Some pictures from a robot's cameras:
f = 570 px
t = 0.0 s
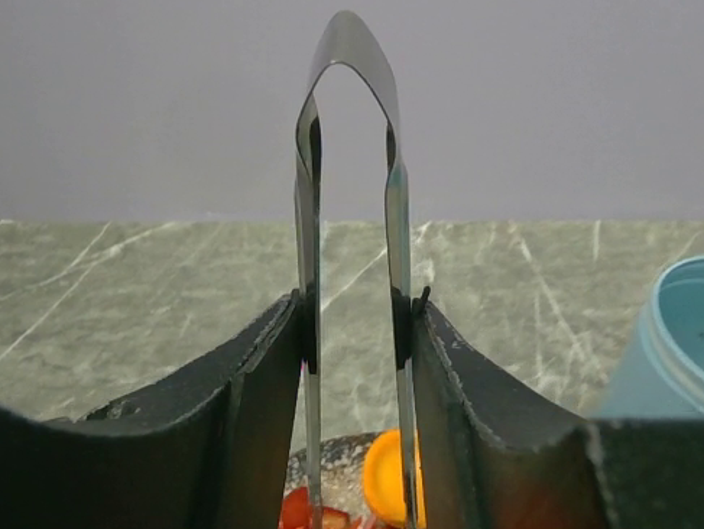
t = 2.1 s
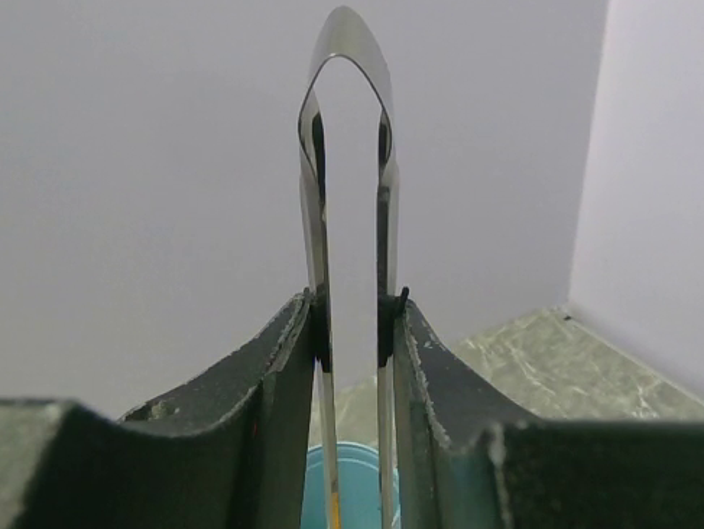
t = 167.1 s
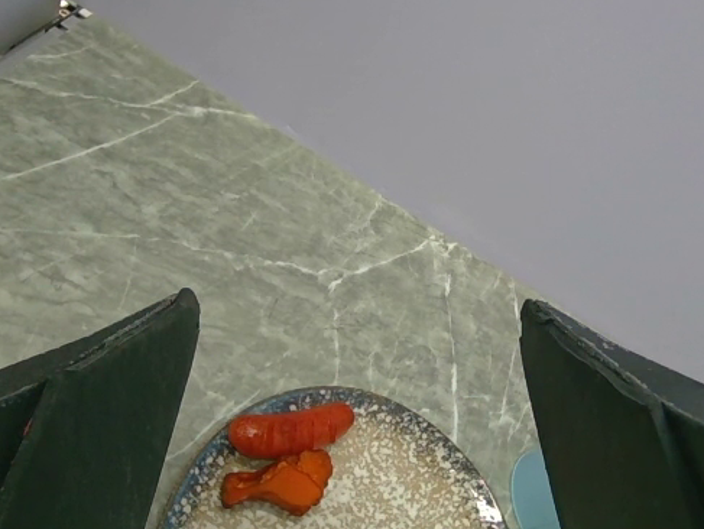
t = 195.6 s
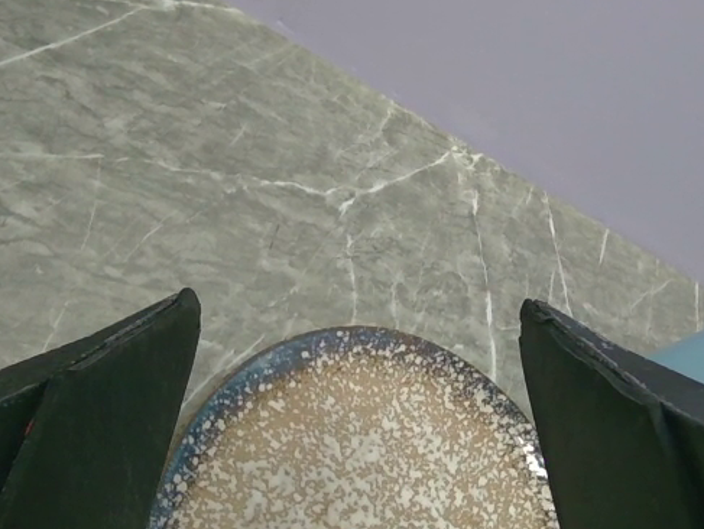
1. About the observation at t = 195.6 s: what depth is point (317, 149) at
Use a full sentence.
The depth of point (317, 149) is 0.451 m.
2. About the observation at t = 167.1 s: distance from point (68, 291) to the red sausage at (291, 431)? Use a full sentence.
Measured point to point, point (68, 291) and the red sausage at (291, 431) are 0.178 m apart.
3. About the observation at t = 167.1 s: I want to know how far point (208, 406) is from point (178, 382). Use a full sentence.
The actual distance between point (208, 406) and point (178, 382) is close to 0.271 m.
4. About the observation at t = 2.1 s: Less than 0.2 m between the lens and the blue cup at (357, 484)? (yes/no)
no
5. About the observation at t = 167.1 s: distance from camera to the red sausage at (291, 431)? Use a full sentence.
The red sausage at (291, 431) has a depth from the camera of 0.373 m.
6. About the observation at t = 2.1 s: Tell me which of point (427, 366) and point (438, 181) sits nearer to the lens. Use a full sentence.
When point (427, 366) and point (438, 181) are compared by distance to the camera, the closer is point (427, 366).
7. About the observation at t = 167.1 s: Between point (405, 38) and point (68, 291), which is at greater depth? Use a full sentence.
Between point (405, 38) and point (68, 291), the more distant from the lens is point (405, 38).
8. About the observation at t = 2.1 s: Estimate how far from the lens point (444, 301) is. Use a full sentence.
The scene depth at point (444, 301) is 0.811 m.
